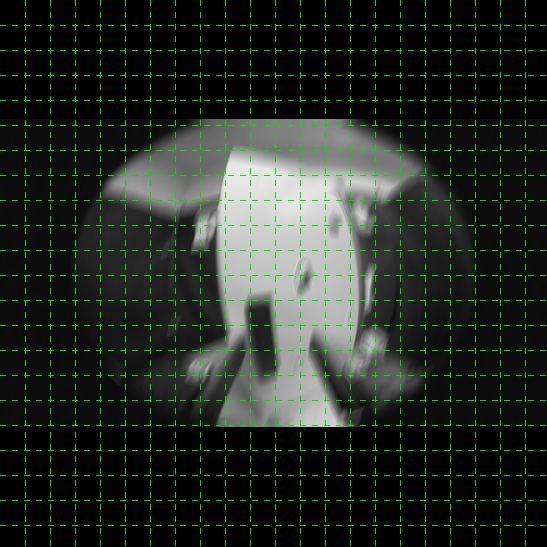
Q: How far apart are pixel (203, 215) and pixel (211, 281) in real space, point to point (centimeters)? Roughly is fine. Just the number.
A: 59
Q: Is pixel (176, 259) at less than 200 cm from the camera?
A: Yes
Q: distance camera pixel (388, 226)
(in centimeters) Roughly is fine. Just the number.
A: 74
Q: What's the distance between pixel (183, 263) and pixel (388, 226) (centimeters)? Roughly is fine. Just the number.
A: 157
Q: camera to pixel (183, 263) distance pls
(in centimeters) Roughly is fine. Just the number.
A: 86
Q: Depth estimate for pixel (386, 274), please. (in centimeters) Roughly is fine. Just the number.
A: 77
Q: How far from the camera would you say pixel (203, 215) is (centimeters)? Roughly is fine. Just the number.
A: 85
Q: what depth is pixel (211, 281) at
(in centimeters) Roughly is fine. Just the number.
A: 84
